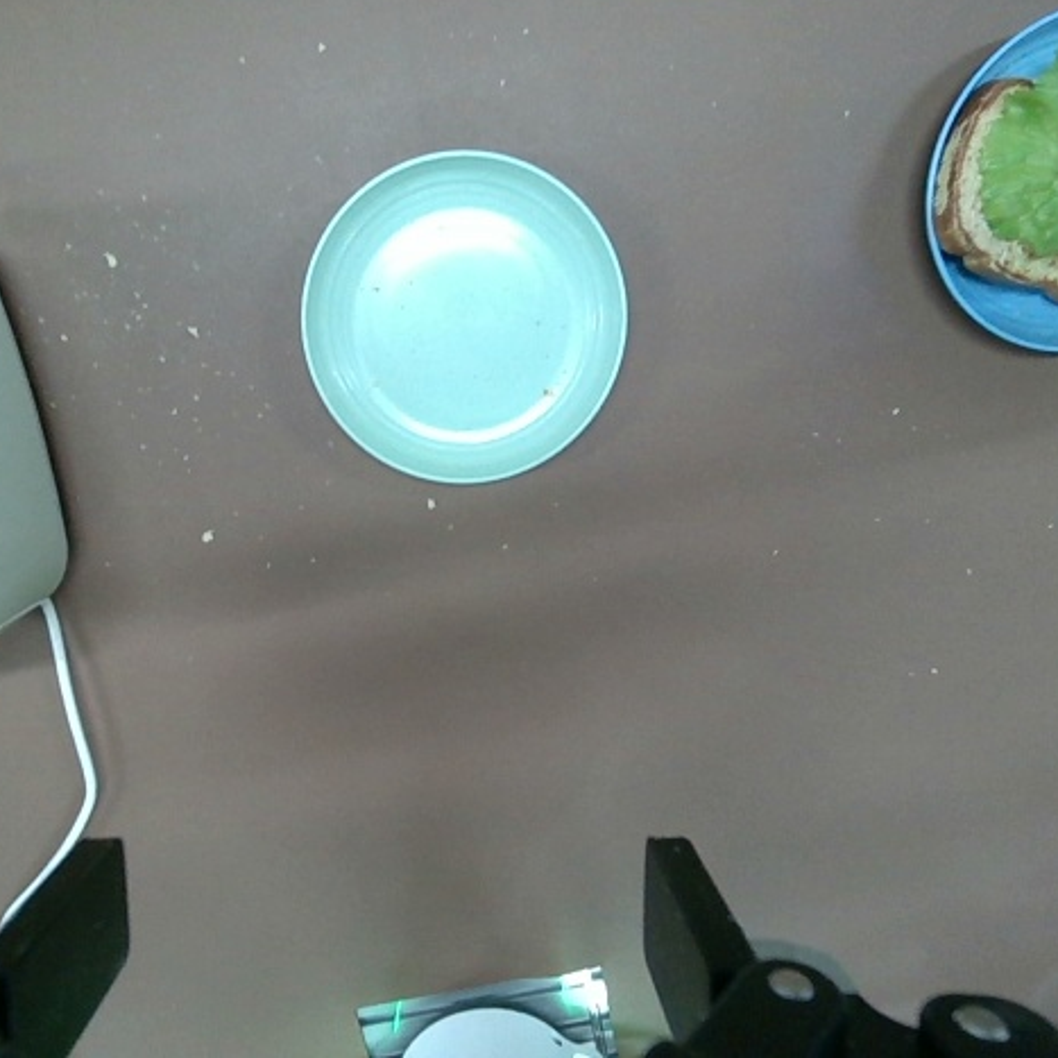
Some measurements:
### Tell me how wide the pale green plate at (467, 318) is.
About 20.0 centimeters

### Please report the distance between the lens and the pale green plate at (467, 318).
About 55.0 centimeters

